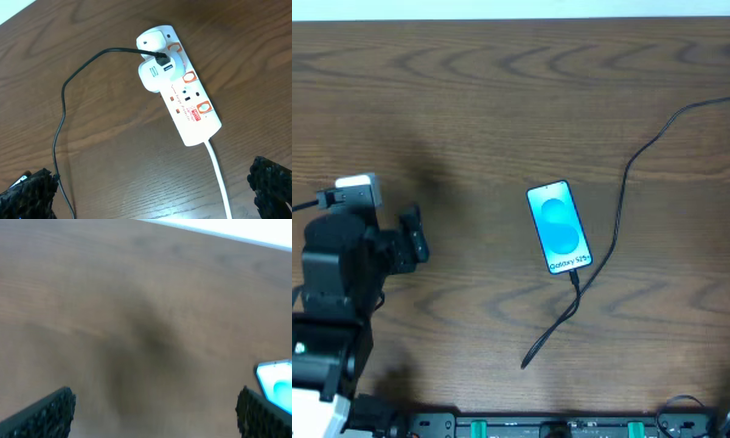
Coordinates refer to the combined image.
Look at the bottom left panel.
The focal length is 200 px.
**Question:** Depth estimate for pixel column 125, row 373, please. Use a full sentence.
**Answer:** The depth of pixel column 125, row 373 is 30.4 cm.

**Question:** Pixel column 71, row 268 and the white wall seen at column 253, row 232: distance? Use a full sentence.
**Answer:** Measured point to point, pixel column 71, row 268 and the white wall seen at column 253, row 232 are 45.7 cm apart.

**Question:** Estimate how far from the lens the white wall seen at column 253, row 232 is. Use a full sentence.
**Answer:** Measured from the camera, the white wall seen at column 253, row 232 is 49.3 cm away.

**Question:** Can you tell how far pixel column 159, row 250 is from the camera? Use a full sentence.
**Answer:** From the viewpoint of this photo, pixel column 159, row 250 is 45.1 cm away.

